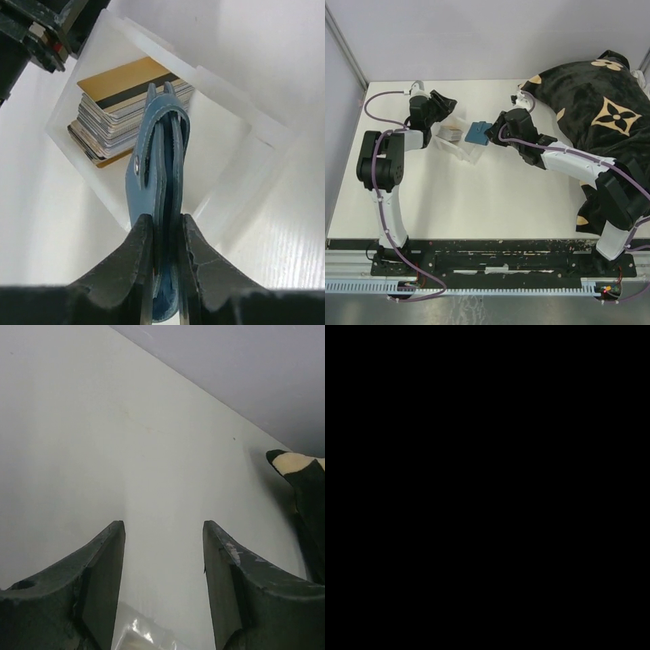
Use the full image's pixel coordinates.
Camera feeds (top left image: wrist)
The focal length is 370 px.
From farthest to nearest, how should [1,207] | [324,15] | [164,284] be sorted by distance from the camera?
[1,207]
[324,15]
[164,284]

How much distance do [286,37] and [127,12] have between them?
7.46 inches

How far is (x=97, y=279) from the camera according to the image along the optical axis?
0.262 ft

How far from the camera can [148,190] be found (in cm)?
15.5

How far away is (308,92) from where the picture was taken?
268mm

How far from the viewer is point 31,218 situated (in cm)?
47.5

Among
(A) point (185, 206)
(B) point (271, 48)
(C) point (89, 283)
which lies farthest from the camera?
(A) point (185, 206)

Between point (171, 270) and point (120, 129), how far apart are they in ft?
0.59

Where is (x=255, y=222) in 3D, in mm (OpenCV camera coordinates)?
(73, 47, 281)

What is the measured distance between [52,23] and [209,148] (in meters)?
0.16

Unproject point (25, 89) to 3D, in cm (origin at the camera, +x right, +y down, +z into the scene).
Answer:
(-18.9, -10.0, 51.4)

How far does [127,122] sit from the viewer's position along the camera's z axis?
29.6cm

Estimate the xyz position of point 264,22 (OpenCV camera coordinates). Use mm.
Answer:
(83, -113, 297)

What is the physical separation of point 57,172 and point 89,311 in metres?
0.43

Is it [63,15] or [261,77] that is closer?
[63,15]

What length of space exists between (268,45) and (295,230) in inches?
5.77

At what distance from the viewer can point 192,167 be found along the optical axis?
1.062 ft

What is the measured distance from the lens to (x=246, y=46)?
1.000 ft

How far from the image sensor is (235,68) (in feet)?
1.01

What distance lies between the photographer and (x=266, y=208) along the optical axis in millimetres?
278

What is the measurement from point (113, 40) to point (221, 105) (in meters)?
0.10

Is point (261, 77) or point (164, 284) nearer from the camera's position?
point (164, 284)

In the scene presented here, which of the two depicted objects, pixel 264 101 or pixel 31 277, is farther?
pixel 31 277
